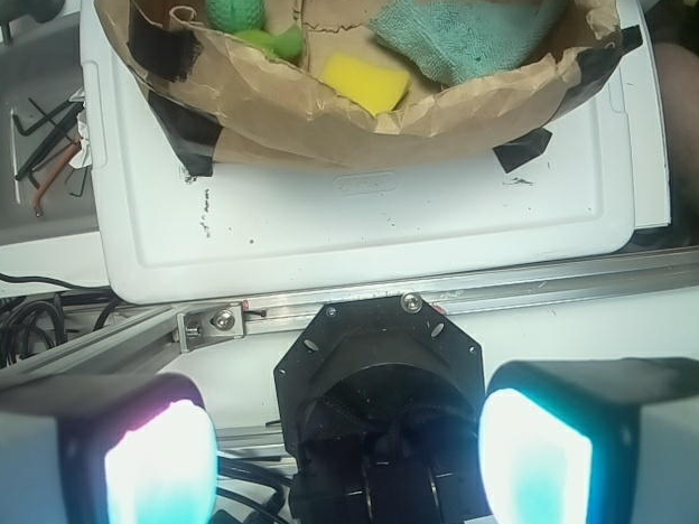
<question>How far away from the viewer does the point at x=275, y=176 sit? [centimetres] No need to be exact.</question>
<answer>Around 26 centimetres.</answer>
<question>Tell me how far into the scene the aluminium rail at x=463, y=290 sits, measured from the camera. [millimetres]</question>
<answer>Maybe 267 millimetres.</answer>
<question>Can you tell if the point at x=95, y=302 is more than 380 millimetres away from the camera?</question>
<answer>no</answer>
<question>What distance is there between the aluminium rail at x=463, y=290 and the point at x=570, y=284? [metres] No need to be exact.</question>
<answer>Somewhere around 0.08 metres.</answer>
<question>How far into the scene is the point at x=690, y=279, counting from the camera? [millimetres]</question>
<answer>It's roughly 271 millimetres from the lens.</answer>
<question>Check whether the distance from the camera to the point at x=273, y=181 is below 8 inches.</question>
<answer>no</answer>
